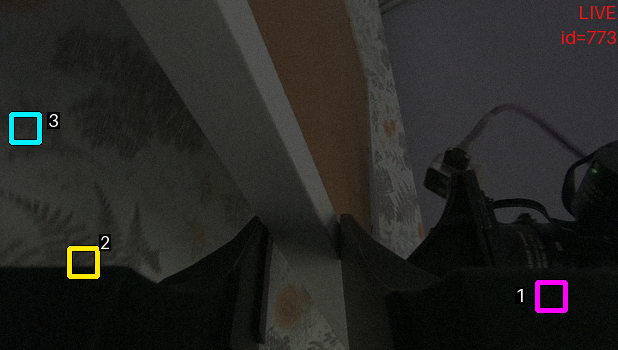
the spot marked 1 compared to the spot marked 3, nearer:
the spot marked 1
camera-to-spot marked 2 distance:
7.0 inches
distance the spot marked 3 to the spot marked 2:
3.1 inches
